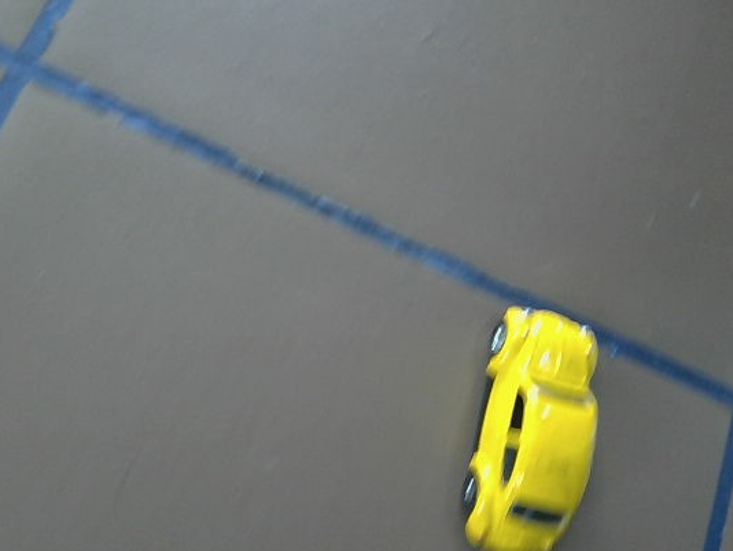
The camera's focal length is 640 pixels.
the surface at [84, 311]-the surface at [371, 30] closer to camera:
the surface at [84, 311]
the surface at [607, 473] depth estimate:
12.6 inches
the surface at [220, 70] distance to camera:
11.9 inches
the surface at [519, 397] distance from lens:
11.2 inches
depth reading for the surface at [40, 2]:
11.1 inches
